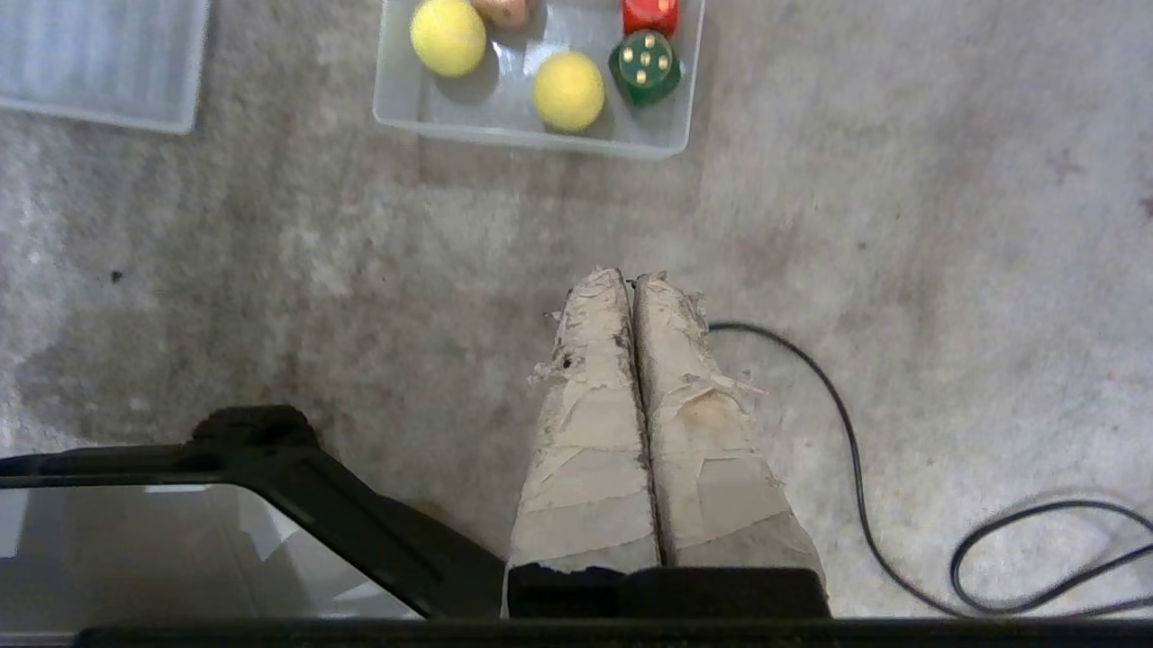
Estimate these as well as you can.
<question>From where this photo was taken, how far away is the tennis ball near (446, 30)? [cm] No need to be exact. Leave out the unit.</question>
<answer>50</answer>
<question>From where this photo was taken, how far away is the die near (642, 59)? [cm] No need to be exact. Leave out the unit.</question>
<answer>49</answer>
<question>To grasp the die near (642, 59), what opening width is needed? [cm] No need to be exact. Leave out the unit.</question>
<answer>5</answer>
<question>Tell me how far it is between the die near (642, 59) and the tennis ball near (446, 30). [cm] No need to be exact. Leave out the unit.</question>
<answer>17</answer>
